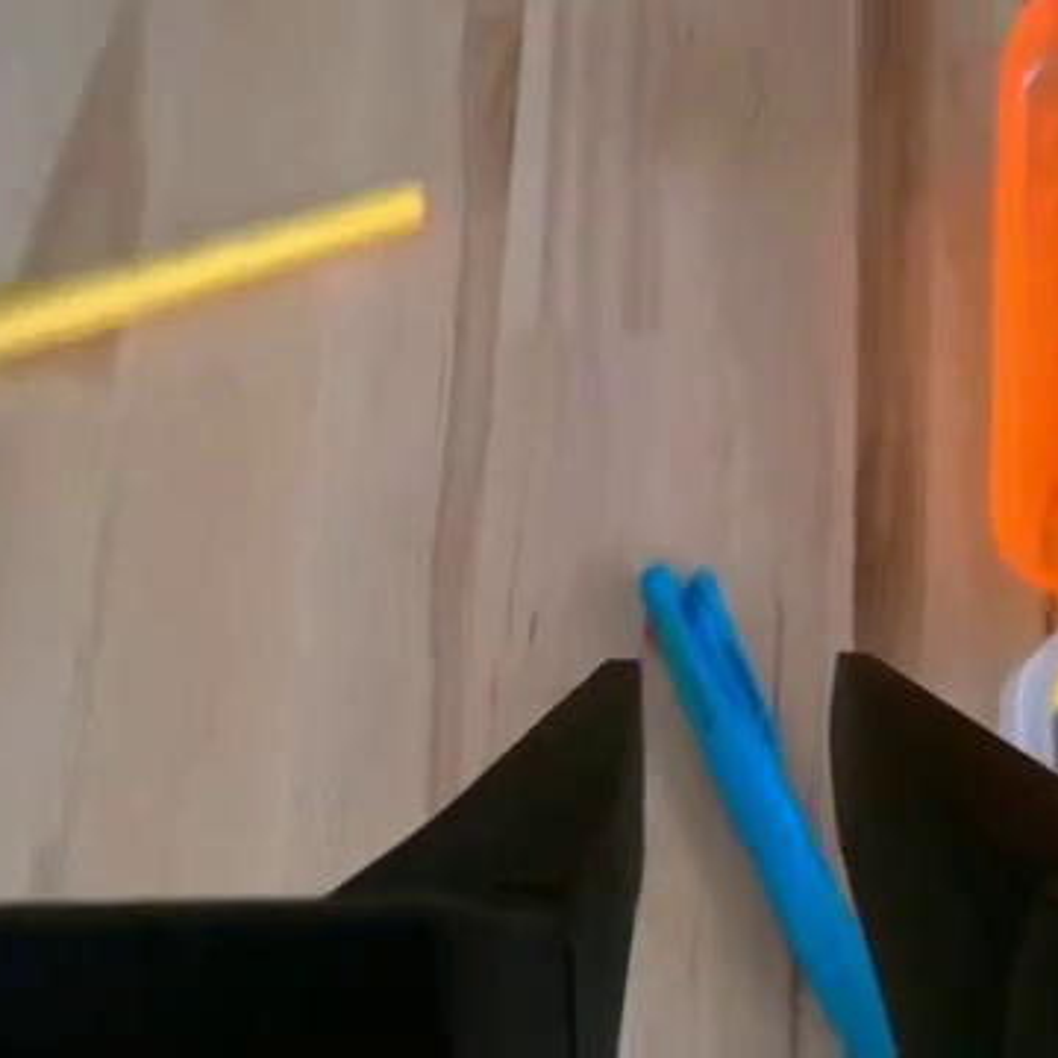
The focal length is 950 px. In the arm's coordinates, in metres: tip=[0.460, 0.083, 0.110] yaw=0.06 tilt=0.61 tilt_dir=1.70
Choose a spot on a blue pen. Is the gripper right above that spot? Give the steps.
Blue pen: at (762, 794)
Where the gripper would land: (712, 731)
Gap right in the image ≈ 0.010 m
Gap up in the image ≈ -0.013 m
Image right, in the arm's axes = (cos(yaw), sin(yaw)) = (cos(0.06), sin(0.06)) = (0.998, 0.060)
Image up, in the arm's axes = (-sin(yaw), cos(yaw)) = (-0.060, 0.998)
Move = gap right * image right + gap up * image up = 0.010 * (0.998, 0.060) + (-0.013) * (-0.060, 0.998) = (0.011, -0.012) m
Goal = tip + move = (0.460, 0.083) + (0.011, -0.012) = (0.471, 0.071) m
Distance to move = sqrt(0.011^2 + (-0.012)^2) = 0.016 m
Lined up (within 0.02 m)? 0.016 < 0.02, so yes
